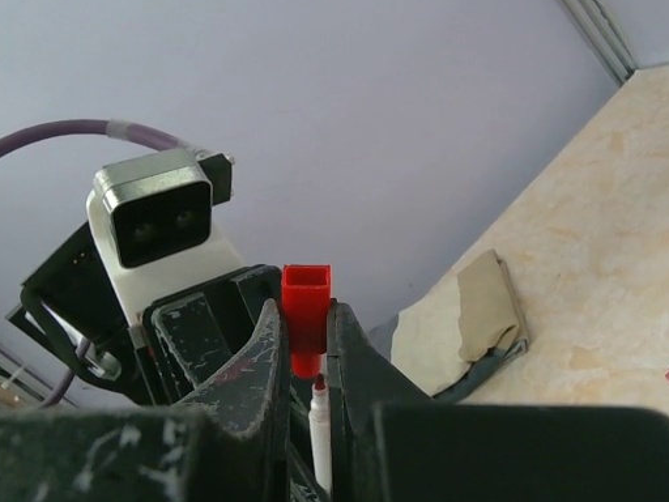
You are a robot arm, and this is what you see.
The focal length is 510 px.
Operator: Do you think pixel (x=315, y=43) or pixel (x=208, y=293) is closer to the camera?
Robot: pixel (x=208, y=293)
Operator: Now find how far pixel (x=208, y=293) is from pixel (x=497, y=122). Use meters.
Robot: 0.737 metres
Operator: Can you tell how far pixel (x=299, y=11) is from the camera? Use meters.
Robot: 0.739 metres
